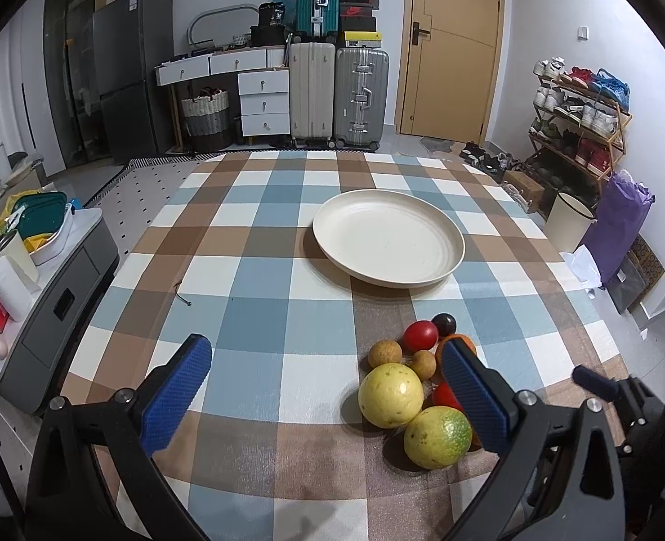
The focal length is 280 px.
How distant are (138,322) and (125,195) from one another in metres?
1.601

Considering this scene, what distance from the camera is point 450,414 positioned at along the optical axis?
0.159m

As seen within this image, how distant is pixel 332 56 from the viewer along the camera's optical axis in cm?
136.1

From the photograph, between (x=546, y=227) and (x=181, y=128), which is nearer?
(x=546, y=227)

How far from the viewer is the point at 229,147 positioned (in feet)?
5.877

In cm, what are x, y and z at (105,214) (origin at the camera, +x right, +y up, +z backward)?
(-129.7, 30.4, -116.8)

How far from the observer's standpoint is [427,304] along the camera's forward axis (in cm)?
28.9

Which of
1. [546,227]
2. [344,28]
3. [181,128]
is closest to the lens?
[546,227]

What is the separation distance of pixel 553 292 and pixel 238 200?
20.13 inches

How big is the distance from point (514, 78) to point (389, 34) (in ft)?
3.767

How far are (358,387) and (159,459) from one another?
7.12 inches

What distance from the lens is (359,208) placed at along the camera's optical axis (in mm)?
402

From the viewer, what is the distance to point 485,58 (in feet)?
5.298

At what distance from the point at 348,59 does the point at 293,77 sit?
0.372 metres

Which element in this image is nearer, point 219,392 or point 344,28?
point 219,392

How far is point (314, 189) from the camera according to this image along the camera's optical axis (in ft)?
1.509

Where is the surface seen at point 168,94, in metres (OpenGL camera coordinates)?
(-1.237, 1.319, -1.506)

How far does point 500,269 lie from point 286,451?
1.121 ft

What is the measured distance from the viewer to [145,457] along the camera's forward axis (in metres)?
0.041

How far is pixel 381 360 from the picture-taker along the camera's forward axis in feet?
0.709

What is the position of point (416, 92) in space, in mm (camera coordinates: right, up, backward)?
(725, 1496, -1914)

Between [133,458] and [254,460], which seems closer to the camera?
[133,458]

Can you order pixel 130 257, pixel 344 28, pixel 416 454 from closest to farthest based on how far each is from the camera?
pixel 416 454, pixel 130 257, pixel 344 28
